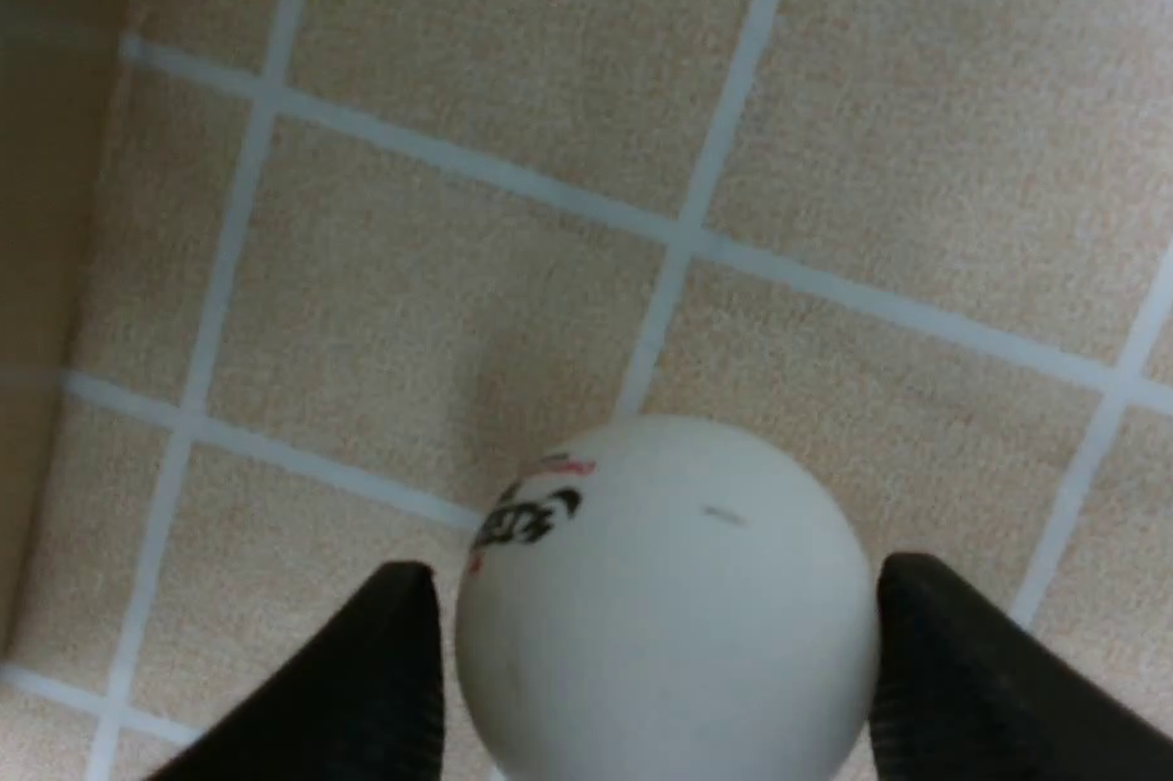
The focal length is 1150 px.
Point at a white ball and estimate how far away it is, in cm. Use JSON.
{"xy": [670, 600], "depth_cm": 9.3}
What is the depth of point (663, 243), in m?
0.123
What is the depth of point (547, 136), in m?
0.122
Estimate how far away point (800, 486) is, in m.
0.105
